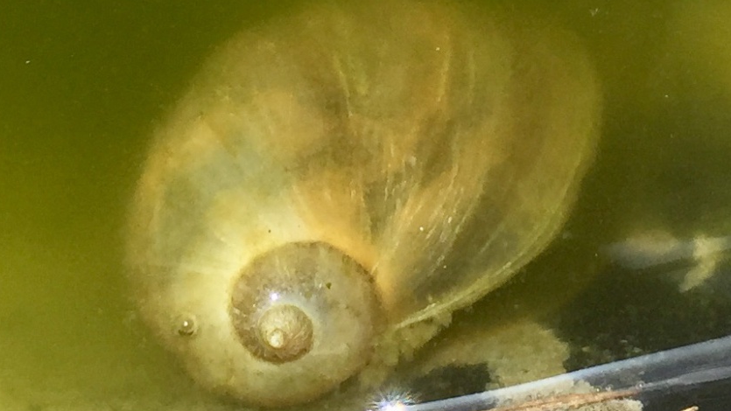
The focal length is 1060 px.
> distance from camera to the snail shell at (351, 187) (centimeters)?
8.6 cm
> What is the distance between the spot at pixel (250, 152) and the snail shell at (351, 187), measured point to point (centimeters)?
0.9 cm
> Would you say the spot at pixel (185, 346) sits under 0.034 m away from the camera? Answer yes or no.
No
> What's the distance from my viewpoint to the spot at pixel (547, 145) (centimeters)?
8.7 cm
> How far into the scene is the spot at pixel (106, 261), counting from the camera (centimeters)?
8.6 cm
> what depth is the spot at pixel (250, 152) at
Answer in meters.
0.086 m
